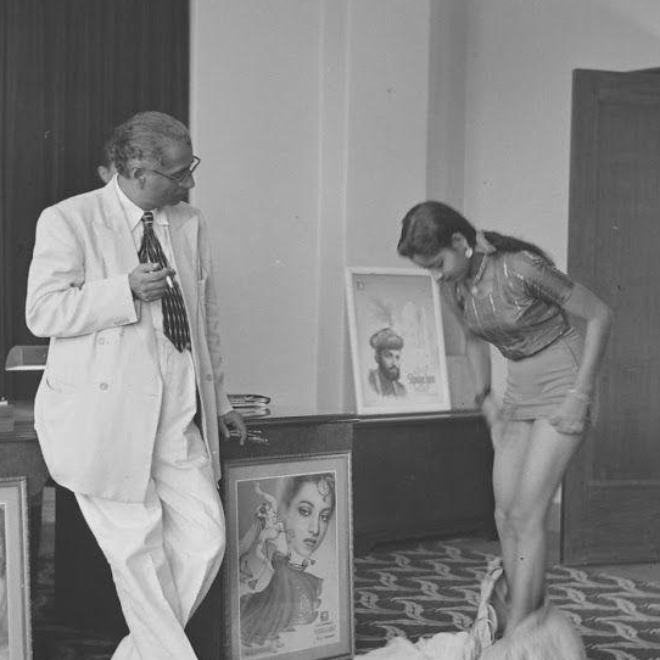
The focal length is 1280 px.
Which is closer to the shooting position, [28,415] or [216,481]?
[216,481]

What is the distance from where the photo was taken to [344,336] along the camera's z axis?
734 centimetres

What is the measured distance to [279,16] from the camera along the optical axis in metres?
7.33

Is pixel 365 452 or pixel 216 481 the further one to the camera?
pixel 365 452

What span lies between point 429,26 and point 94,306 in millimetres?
4723

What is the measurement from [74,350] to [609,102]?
3.85m

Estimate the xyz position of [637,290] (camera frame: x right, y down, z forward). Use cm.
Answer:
(160, -21, 665)

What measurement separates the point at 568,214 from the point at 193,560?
4.01 metres

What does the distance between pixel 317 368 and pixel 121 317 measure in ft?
13.3

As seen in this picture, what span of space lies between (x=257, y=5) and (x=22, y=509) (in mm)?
4267

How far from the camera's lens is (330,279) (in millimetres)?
7428

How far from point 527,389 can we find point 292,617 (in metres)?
1.13

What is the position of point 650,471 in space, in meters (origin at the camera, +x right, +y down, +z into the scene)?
(1.70, 0.75, 6.71)

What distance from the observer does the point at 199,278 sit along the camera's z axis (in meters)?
3.95

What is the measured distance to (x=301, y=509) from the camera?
4423mm

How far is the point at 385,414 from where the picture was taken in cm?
685

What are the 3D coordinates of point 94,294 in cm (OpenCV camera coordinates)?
(-65, -10, 353)

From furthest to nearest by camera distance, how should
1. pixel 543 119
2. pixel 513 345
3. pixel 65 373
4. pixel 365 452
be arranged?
pixel 543 119 → pixel 365 452 → pixel 513 345 → pixel 65 373

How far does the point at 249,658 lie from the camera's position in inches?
167

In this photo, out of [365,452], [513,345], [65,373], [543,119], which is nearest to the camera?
[65,373]

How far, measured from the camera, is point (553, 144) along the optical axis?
7.69m

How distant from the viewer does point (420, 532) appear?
6.74m
